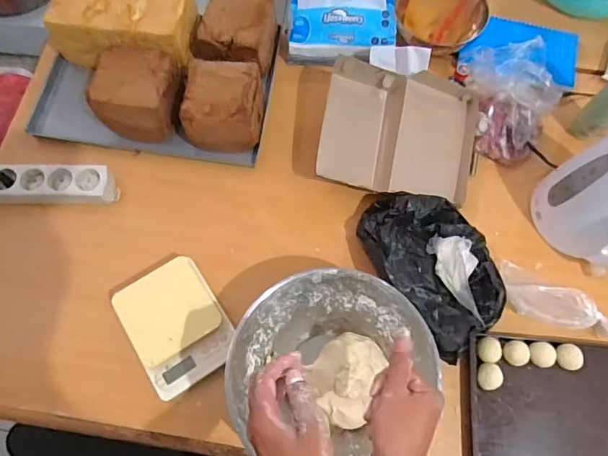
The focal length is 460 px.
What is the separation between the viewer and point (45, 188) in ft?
2.392

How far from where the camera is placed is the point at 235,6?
30.49 inches

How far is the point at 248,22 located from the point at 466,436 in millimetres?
719

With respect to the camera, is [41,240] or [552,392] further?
[41,240]

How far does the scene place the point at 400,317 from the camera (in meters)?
0.630

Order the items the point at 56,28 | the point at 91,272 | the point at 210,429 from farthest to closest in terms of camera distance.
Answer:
the point at 56,28
the point at 91,272
the point at 210,429

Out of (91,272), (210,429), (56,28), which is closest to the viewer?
(210,429)

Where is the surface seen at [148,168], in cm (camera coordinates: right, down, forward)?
(-26.1, -10.0, 77.2)

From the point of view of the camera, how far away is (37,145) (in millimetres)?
767

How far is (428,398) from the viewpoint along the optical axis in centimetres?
43.0

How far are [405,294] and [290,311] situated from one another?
0.547ft

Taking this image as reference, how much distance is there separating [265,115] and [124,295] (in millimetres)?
378

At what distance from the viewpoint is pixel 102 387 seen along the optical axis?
66.4cm

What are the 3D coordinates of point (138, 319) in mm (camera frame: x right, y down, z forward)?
(-237, 132, 657)

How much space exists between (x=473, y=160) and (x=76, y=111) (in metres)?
0.699

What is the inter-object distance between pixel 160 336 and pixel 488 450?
0.479 m

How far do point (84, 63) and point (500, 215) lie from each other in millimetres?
757

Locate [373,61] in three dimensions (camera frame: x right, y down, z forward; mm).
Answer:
(118, -284, 781)

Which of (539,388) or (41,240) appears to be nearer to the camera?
(539,388)

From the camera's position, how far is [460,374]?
2.165ft

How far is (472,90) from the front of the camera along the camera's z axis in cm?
76.7

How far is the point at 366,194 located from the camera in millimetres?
740
